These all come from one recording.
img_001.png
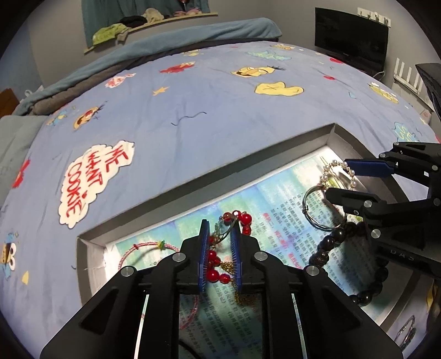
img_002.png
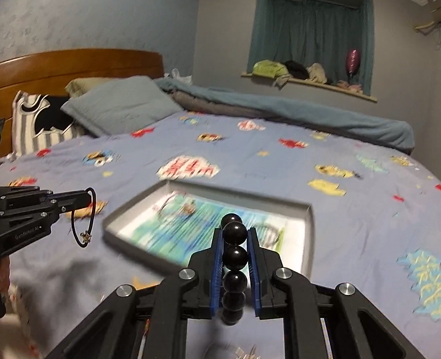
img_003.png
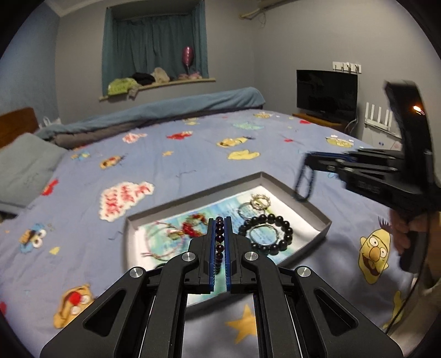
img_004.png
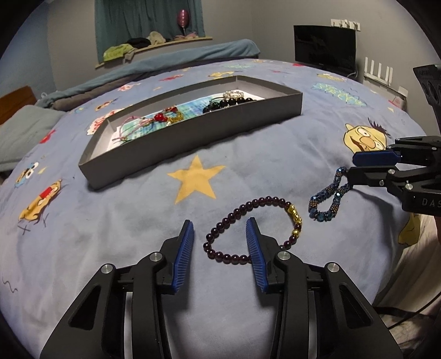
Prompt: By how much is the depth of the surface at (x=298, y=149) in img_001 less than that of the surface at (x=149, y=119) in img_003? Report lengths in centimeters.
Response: 87.1

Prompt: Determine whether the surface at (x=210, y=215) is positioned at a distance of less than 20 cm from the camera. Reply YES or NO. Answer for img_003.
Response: NO

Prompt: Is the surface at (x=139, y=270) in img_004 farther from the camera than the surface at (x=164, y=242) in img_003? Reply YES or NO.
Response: NO

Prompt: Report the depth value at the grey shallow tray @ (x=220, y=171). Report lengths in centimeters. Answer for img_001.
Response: 13.8

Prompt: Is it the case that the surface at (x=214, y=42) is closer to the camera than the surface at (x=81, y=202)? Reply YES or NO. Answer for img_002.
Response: NO

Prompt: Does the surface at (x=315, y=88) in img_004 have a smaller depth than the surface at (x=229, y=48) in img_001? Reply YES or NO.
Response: YES

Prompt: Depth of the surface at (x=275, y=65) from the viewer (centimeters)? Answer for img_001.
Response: 40.6

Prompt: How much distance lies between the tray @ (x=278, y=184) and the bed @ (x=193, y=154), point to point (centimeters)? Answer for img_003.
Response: 33.7

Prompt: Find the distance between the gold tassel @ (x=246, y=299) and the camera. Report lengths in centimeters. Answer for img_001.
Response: 10.1

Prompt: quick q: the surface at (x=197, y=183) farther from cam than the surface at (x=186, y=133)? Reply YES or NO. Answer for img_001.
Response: NO

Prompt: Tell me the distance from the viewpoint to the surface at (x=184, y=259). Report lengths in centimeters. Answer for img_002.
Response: 26.3

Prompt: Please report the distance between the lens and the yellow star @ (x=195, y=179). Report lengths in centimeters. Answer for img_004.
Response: 14.9

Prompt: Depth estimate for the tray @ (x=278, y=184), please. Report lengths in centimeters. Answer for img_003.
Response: 32.4

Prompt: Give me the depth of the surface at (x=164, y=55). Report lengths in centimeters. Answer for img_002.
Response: 178.9

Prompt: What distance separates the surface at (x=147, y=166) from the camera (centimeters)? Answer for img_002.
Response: 54.8

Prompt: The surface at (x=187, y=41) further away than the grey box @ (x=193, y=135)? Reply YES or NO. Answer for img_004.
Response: YES

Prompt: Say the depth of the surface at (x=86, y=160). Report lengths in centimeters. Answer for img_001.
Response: 22.1

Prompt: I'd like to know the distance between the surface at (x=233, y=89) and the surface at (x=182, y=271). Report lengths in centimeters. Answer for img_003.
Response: 270.3

